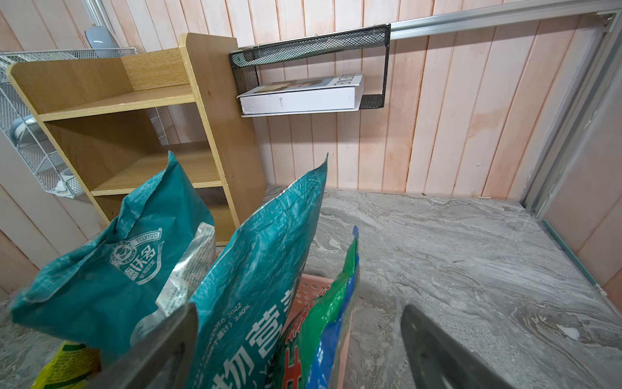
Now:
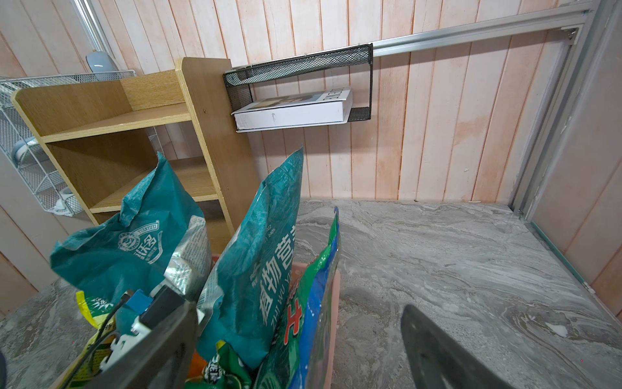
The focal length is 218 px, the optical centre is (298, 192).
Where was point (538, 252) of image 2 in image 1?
[551, 252]
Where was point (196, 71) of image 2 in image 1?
[201, 50]
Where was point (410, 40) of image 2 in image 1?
[430, 22]
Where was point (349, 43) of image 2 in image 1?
[363, 24]
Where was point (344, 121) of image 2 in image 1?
[355, 108]
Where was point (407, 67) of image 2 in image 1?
[424, 52]
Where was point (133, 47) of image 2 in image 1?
[134, 22]
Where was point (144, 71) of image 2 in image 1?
[146, 49]
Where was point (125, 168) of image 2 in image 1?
[126, 150]
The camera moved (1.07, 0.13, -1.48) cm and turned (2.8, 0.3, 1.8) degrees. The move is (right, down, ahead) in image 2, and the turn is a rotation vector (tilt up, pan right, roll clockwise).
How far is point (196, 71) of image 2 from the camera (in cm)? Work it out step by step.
In image 1: (201, 50)
Lens distortion: small, but non-square pixels can throw off triangulation
Estimated depth ≈ 38.8 cm
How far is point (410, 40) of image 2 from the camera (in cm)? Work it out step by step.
In image 1: (430, 22)
Lens distortion: small, but non-square pixels can throw off triangulation
Estimated depth ≈ 46.5 cm
